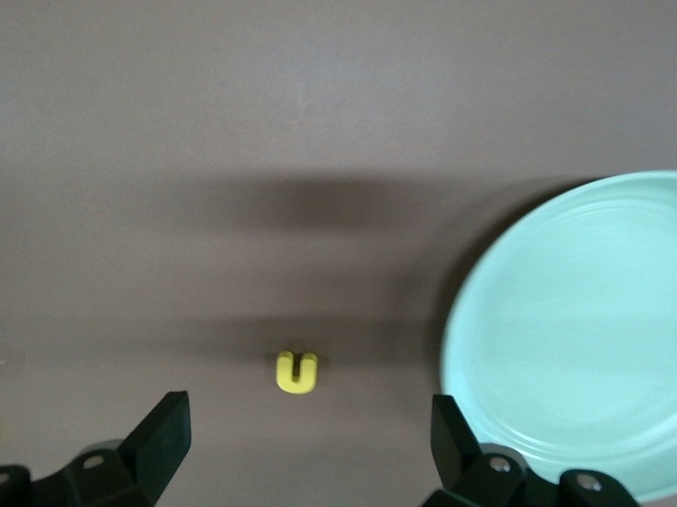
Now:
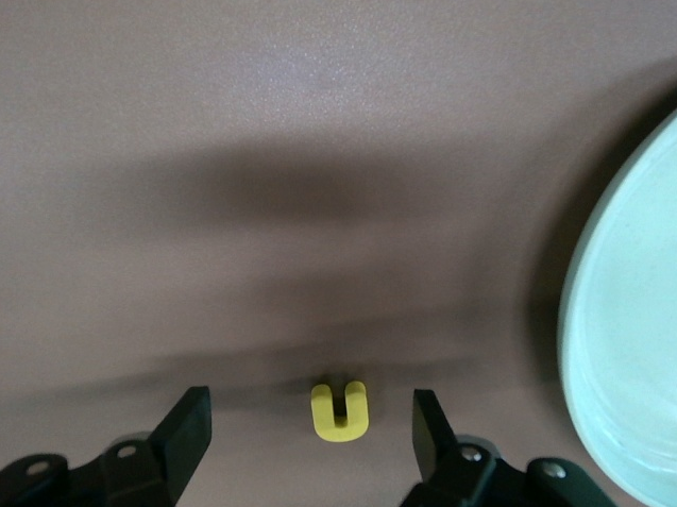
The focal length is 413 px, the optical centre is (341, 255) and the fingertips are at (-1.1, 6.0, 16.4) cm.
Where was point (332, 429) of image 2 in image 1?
[289, 383]
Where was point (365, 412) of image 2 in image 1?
[313, 375]
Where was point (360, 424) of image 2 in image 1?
[309, 383]
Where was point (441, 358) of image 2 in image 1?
[372, 343]
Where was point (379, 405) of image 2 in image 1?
[325, 372]
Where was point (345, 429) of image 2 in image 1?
[298, 384]
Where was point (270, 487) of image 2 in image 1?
[238, 418]
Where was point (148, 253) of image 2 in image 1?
[189, 241]
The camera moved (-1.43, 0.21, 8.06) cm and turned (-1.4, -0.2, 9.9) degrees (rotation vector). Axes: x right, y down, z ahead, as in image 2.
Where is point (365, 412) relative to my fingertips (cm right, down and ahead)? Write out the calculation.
In image 1: (313, 375)
Lens distortion: small
Without the rotation = (313, 375) rotated by (1.4, 0.2, -9.9) degrees = (335, 367)
Disparity in y = 367 - 412 = -45 px
Pixels from centre = 367 - 255 = 112 px
Depth = (focal length · move down - pixels from centre · move ahead) / disparity = (413 · 0.21 - 112 · 8.06) / (-45) = (86.73 - 902.72) / (-45) = -815.99 / (-45) = 18.1 cm
Right of the camera = (x - centre x) · depth / focal length = (365 - 341) · 18.1 / 413 = 1.1 cm
Down from the camera = (y - centre y) · depth / focal length = (412 - 255) · 18.1 / 413 = 6.9 cm
From the fingertips = (right, down, depth) - fingertips = (1.1, 6.9, 18.1) - (-1.1, 6.0, 16.4) = (2.2, 0.9, 1.7) cm
Between the fingers? no
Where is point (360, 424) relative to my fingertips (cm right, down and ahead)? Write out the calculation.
In image 1: (309, 383)
Lens distortion: small
Without the rotation = (309, 383) rotated by (1.4, 0.2, -9.9) degrees = (332, 375)
Disparity in y = 375 - 424 = -49 px
Pixels from centre = 375 - 255 = 120 px
Depth = (focal length · move down - pixels from centre · move ahead) / disparity = (413 · 0.21 - 120 · 8.06) / (-49) = (86.73 - 967.2) / (-49) = -880.47 / (-49) = 18.0 cm
Right of the camera = (x - centre x) · depth / focal length = (360 - 341) · 18.0 / 413 = 0.8 cm
Down from the camera = (y - centre y) · depth / focal length = (424 - 255) · 18.0 / 413 = 7.4 cm
From the fingertips = (right, down, depth) - fingertips = (0.8, 7.4, 18.0) - (-1.1, 6.0, 16.4) = (1.9, 1.4, 1.6) cm
Between the fingers? maybe
